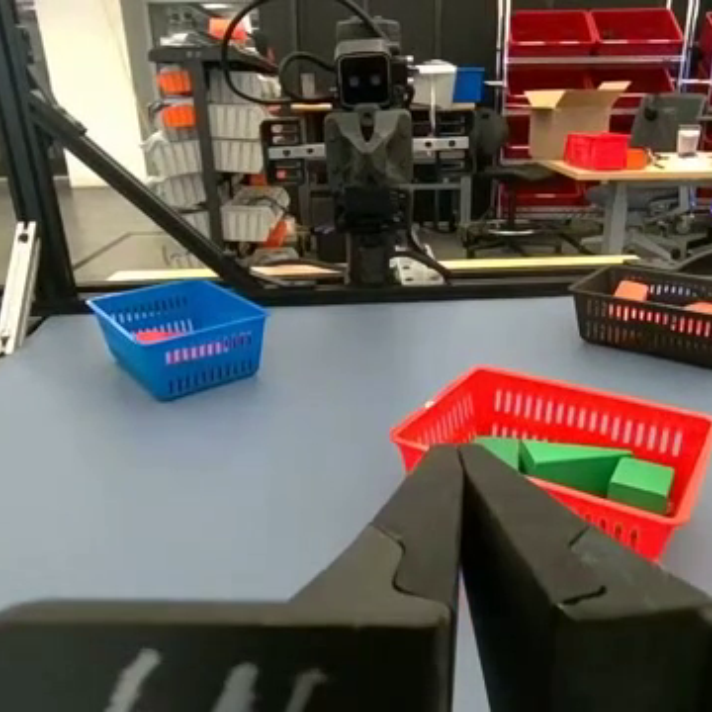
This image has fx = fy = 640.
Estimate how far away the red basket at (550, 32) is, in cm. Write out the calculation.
Actual size ≈ 53.4 cm
Edge pixels: (509, 33), (594, 33)
Size in pixels = 594 − 509 = 85 px
Distance from the camera = focal length × actual size / size in pixels = 640 × 53.4 / 85 = 402.1 cm
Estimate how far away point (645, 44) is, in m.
3.981
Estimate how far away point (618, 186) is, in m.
2.586
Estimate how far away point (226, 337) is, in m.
0.519
